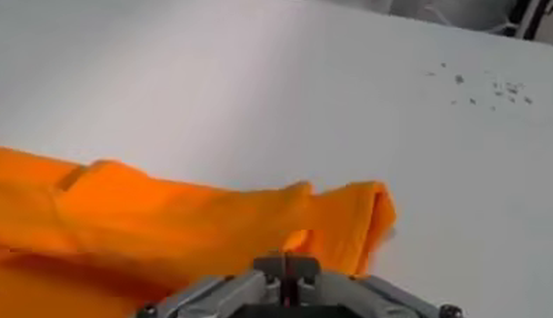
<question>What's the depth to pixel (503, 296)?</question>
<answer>29.1 cm.</answer>
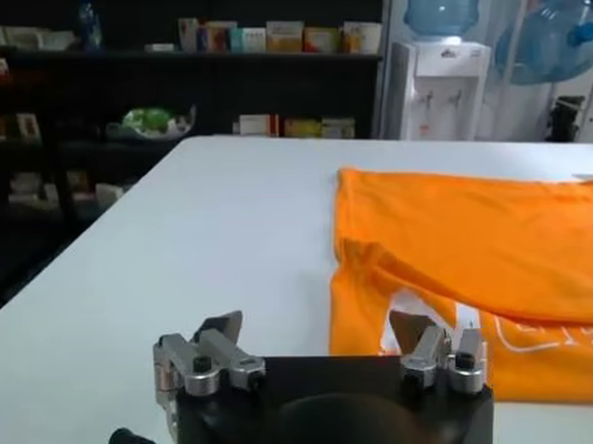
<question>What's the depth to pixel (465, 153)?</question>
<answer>58.3 cm.</answer>
